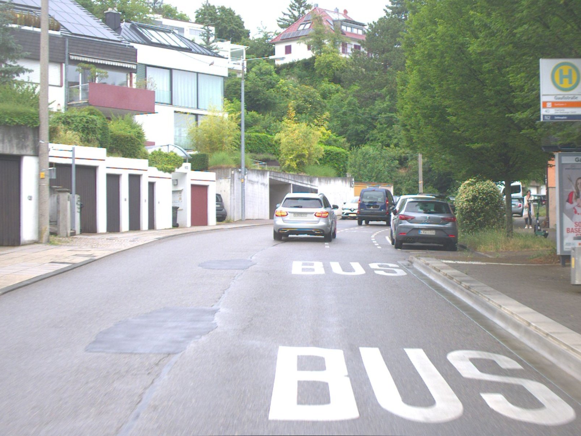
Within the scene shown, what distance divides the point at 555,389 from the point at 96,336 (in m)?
5.17

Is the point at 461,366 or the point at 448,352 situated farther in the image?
the point at 448,352

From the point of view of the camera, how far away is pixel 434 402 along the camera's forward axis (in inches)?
369

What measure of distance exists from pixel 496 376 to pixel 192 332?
4.01 m

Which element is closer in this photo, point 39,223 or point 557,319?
point 557,319

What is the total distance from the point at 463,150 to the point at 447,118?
3.55 ft

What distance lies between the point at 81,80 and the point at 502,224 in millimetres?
36797

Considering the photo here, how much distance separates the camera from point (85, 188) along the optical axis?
37711 mm

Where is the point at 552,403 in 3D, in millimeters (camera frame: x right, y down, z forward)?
(1964, 1385, 9342)

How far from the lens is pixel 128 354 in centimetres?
1174

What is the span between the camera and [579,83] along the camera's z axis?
18.0 metres

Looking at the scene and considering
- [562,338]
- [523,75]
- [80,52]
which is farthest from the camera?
[80,52]

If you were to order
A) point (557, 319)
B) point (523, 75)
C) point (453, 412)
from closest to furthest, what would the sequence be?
point (453, 412), point (557, 319), point (523, 75)

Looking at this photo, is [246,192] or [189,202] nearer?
[189,202]

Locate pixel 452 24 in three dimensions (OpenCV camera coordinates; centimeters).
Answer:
(329, -389, 2525)

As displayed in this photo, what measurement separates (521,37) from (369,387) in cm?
1262

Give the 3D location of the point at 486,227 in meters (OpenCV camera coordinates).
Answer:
(6.10, 0.31, 38.70)

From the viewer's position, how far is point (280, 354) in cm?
1186

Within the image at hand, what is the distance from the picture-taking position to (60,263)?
23.3 metres

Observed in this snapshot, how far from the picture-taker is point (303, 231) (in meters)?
37.4

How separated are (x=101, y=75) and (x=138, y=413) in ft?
180

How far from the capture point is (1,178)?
3164 centimetres

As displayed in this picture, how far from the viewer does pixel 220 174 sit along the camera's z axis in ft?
203
